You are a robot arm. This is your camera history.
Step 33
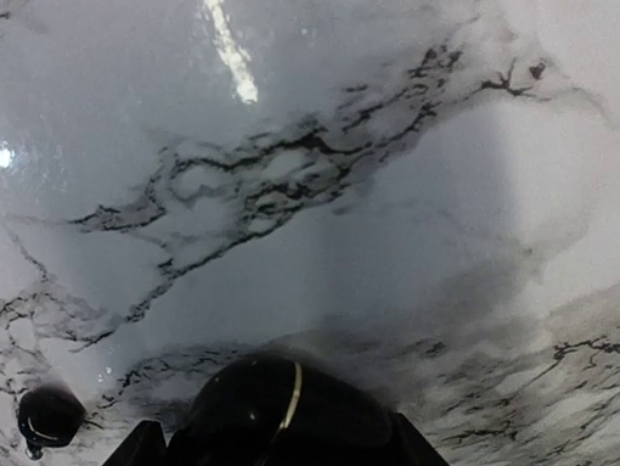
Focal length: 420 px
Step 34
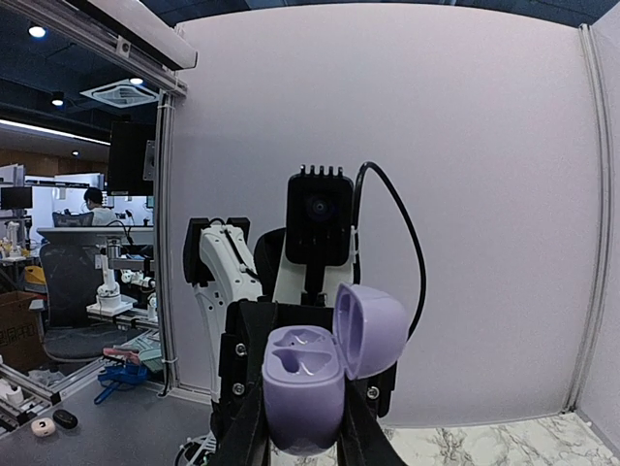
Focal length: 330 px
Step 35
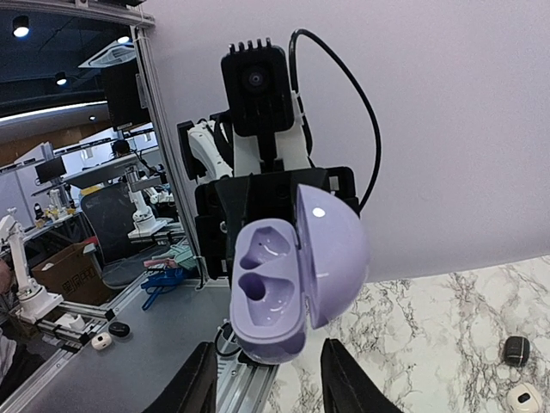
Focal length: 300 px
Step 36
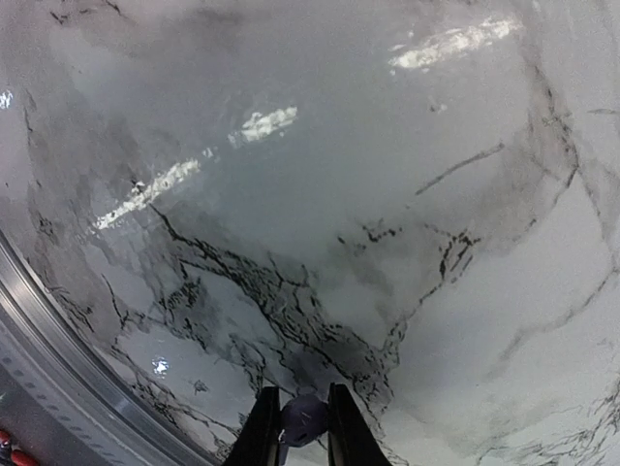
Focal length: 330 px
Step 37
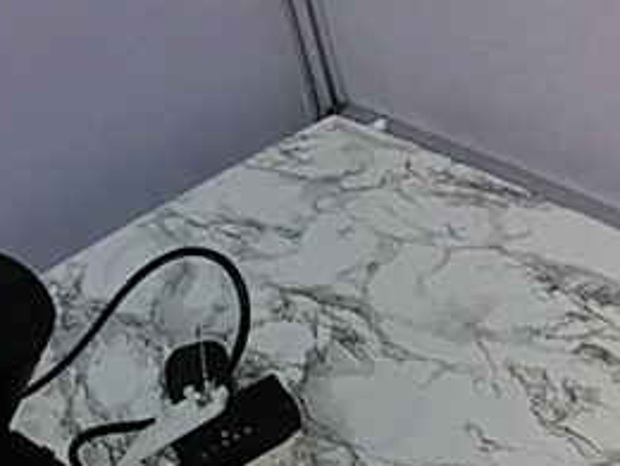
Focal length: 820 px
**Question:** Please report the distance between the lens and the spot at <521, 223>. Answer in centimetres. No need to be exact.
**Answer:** 62

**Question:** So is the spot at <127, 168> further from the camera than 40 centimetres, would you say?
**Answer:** yep

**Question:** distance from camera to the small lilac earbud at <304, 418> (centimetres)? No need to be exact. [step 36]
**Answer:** 8

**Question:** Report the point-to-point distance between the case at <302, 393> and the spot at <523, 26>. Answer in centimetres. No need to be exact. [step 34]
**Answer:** 87

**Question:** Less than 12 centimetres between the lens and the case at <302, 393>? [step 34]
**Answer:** yep

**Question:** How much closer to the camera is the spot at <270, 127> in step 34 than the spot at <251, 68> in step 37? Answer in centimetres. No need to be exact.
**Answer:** 20

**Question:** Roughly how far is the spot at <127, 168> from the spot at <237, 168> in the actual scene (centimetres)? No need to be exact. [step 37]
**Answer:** 11

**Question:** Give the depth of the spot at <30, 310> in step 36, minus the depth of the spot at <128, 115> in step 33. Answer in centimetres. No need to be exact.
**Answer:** 4

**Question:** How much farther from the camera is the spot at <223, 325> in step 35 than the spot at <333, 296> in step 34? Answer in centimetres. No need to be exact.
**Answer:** 39

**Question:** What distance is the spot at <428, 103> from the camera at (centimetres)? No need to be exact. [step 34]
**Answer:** 61

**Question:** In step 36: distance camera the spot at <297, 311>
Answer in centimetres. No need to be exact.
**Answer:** 9

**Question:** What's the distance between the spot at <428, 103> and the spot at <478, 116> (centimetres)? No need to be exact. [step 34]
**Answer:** 11

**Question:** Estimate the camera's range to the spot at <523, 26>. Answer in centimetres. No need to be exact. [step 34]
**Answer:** 55

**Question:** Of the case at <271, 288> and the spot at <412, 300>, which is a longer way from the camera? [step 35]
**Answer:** spot at <412, 300>

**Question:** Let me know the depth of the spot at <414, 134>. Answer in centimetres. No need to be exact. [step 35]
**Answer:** 56

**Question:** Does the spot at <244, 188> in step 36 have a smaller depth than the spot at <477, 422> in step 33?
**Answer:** yep

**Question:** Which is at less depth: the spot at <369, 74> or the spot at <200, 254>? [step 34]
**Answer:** spot at <200, 254>

